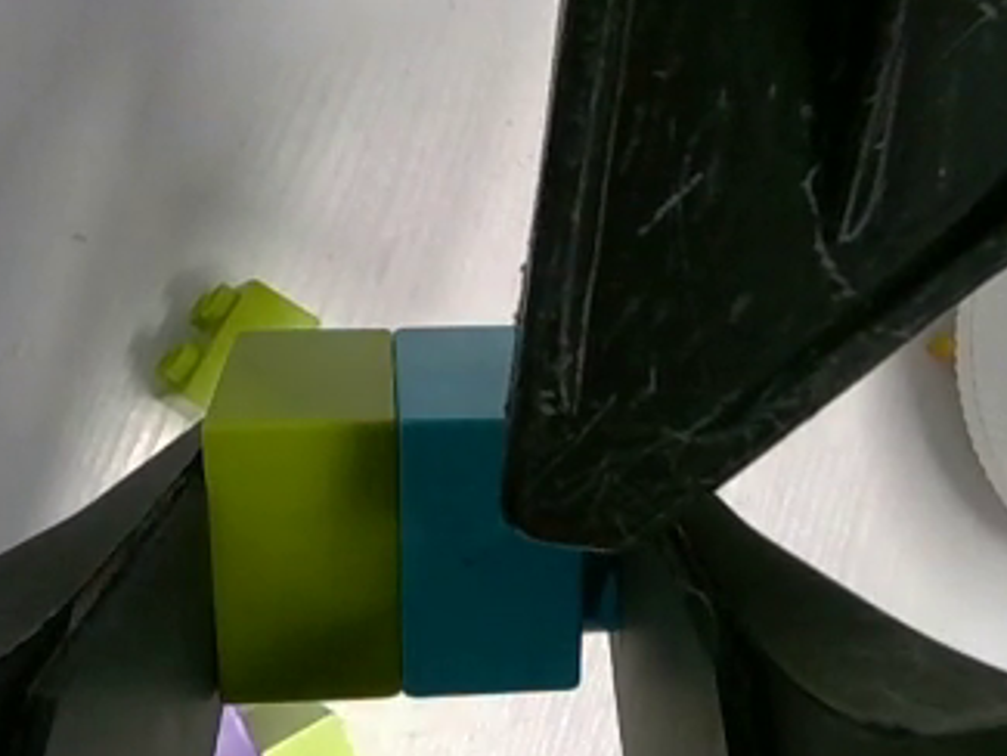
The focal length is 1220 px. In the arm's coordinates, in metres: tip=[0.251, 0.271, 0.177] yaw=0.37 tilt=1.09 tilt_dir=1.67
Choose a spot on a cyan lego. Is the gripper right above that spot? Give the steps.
Cyan lego: pixel (488, 596)
Spot straight below the gripper: (426, 447)
Gap right in the image ≈ -0.003 m
Gap up in the image ≈ -0.016 m
Image right, in the arm's axes = (cos(yaw), sin(yaw)) = (cos(0.37), sin(0.37)) = (0.932, 0.362)
Image up, in the arm's axes = (-sin(yaw), cos(yaw)) = (-0.362, 0.932)
Move = gap right × image right + gap up × image up = -0.003 × (0.932, 0.362) + (-0.016) × (-0.362, 0.932) = (0.003, -0.016) m
New position = tip + move = (0.251, 0.271) + (0.003, -0.016) = (0.254, 0.255) m
Distance to move = √(0.003² + (-0.016)²) = 0.016 m
Lined up (within 0.02 m)? 0.016 < 0.02, so yes
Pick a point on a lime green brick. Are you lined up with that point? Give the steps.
Lime green brick: pixel (302, 450)
Spot straight below the gripper: (426, 447)
Gap right in the image ≈ -0.023 m
Gap up in the image ≈ -0.001 m
Image right, in the arm's axes = (cos(yaw), sin(yaw)) = (cos(0.37), sin(0.37)) = (0.932, 0.362)
Image up, in the arm's axes = (-sin(yaw), cos(yaw)) = (-0.362, 0.932)
Move = gap right × image right + gap up × image up = -0.023 × (0.932, 0.362) + (-0.001) × (-0.362, 0.932) = (-0.021, -0.009) m
New position = tip + move = (0.251, 0.271) + (-0.021, -0.009) = (0.230, 0.262) m
Distance to move = √((-0.021)² + (-0.009)²) = 0.023 m
Lined up (within 0.02 m)? 0.023 ≥ 0.02, so no
